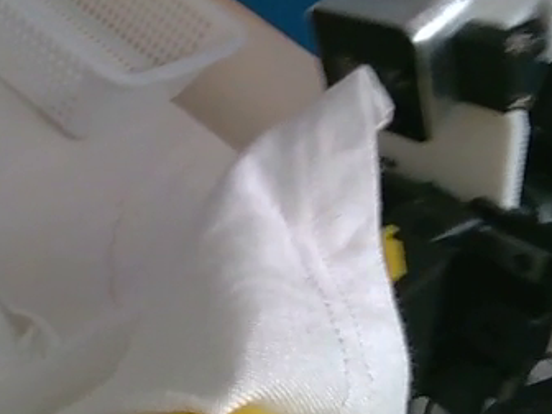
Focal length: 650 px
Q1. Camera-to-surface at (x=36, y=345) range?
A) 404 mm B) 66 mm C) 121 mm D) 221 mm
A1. A

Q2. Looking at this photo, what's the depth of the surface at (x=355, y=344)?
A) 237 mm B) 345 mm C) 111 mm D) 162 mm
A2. C

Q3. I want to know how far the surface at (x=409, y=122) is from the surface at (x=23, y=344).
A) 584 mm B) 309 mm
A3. B

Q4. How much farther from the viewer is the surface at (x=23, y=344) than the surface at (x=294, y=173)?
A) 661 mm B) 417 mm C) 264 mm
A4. C

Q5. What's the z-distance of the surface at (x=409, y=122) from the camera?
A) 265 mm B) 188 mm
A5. B

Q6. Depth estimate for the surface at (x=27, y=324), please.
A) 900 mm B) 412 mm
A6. B

